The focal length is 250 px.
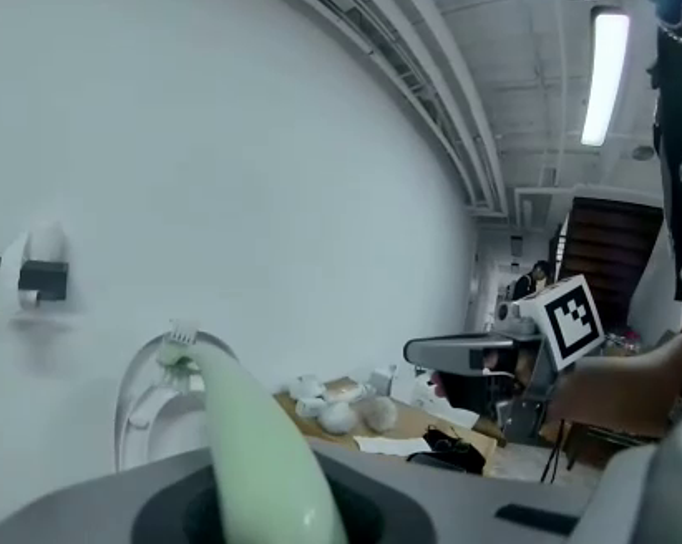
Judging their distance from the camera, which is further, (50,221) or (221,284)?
(221,284)

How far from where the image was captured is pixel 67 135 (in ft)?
1.157

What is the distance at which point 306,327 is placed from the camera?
1.030 meters

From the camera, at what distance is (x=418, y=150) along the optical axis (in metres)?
1.939

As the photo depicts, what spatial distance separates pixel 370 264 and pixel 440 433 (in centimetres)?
87.7

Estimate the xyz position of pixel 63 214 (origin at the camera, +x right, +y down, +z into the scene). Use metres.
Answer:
(-0.623, -0.171, 0.364)

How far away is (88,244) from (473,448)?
130.4 centimetres

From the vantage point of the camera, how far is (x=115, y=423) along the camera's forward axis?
309 millimetres

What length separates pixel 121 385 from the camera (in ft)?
1.120

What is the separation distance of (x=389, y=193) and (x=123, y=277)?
1422mm

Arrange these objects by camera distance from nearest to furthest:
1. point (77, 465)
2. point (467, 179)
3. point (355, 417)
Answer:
point (77, 465)
point (355, 417)
point (467, 179)

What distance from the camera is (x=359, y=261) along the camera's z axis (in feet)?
4.296

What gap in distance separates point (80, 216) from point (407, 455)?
1.135 metres

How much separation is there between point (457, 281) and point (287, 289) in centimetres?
264.0

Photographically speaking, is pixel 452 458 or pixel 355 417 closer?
pixel 452 458

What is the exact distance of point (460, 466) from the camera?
2.023 feet

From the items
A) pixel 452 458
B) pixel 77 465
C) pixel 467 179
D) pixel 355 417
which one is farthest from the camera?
pixel 467 179

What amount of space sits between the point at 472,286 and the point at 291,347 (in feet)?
12.337

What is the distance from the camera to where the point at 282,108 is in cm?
89.0

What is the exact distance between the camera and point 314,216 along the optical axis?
103.7 centimetres

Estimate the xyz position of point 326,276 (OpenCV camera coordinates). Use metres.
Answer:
(-0.064, 0.017, 1.114)

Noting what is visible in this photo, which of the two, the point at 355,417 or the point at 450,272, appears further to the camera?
the point at 450,272

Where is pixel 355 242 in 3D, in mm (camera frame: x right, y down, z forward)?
(75, -144, 1277)
